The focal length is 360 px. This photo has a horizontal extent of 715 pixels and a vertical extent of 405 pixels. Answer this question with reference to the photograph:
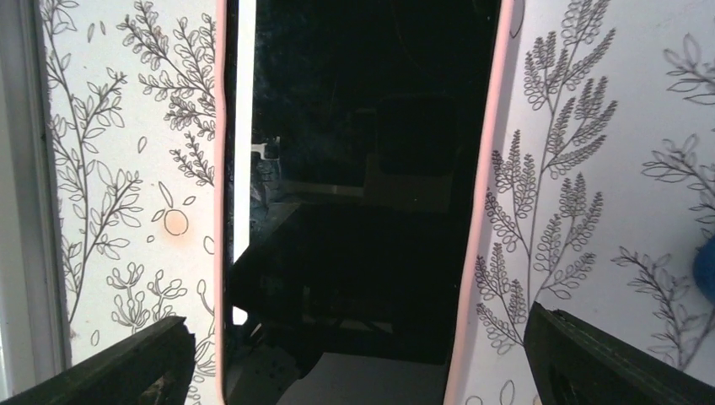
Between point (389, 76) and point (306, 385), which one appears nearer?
point (389, 76)

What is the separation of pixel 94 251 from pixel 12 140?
0.046m

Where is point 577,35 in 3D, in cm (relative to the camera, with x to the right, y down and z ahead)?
(5.9, -4.6, 9.7)

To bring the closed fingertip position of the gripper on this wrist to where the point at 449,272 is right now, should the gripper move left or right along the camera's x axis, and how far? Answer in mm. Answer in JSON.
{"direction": "right", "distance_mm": 26}

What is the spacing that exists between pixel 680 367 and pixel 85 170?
0.202 m

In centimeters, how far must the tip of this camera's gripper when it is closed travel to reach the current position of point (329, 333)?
2.9

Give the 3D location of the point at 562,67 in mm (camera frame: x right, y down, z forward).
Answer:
(56, -38, 99)

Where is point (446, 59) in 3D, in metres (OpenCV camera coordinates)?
(0.024, -0.040, 0.099)

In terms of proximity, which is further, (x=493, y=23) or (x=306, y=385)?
(x=306, y=385)

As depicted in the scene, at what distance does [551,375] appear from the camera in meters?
0.089

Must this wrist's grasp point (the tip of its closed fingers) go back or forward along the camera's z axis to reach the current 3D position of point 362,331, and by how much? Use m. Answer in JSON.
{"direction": "forward", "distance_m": 0.023}

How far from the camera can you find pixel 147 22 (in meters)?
0.111

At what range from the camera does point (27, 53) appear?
0.118m

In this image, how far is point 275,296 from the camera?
0.395 ft

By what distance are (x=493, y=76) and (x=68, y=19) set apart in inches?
5.21

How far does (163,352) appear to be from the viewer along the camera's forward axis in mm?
83

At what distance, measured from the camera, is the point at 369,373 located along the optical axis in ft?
0.397

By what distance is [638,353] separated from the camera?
0.220 ft

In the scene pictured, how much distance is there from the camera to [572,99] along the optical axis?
10.0 cm

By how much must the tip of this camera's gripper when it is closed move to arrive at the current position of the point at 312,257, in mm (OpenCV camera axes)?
(-17, -17, 21)

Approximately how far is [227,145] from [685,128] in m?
0.132

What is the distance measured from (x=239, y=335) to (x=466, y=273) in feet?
0.261

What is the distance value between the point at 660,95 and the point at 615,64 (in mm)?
15

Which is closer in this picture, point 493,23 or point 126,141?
point 493,23

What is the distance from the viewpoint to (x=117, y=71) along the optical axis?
115 mm
